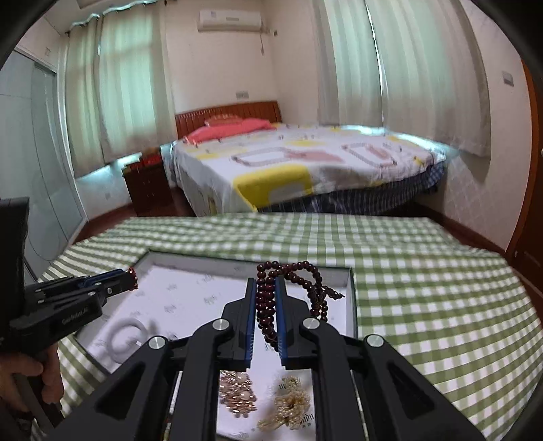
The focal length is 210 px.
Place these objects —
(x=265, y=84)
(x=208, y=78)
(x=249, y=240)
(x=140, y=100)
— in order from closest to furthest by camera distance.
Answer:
(x=249, y=240)
(x=140, y=100)
(x=208, y=78)
(x=265, y=84)

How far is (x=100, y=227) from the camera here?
5.872ft

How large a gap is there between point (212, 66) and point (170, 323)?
2.808 m

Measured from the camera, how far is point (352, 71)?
122.9 cm

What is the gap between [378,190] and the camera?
2.355 feet

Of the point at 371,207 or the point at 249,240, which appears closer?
the point at 249,240

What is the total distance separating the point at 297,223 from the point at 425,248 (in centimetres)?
27.7

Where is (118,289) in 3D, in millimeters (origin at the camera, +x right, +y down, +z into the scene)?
(-141, 54, 159)

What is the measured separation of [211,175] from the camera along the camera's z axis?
62.1cm

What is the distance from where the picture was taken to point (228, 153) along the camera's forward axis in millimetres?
810

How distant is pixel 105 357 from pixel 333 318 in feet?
0.977

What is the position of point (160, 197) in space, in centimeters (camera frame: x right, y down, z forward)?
(-110.3, -38.0, 199.6)

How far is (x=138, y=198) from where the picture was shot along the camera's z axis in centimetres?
187.3

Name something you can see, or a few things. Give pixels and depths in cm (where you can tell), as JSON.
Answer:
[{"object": "green checked cloth", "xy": [424, 288], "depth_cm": 22.3}, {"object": "dark red bead strand", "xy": [266, 305]}]

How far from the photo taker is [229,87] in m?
2.145

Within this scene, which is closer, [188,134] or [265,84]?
[188,134]

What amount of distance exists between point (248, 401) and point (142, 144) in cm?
249.0

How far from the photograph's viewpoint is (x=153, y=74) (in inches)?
60.95
